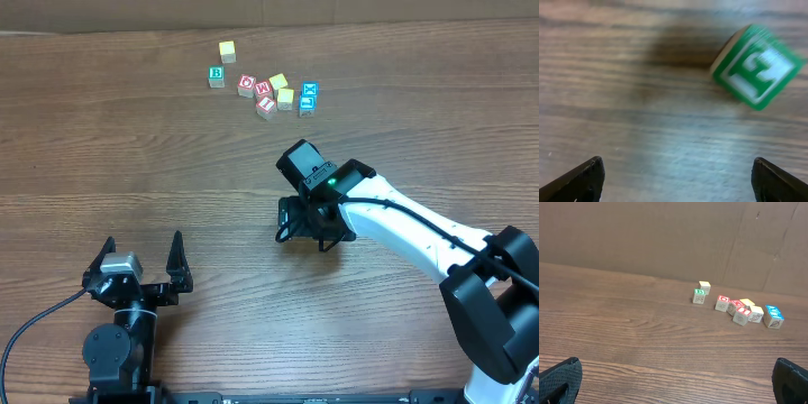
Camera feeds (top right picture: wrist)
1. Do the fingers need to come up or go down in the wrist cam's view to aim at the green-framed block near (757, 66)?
Up
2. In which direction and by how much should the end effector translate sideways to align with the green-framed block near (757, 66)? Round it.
Right: 4 centimeters
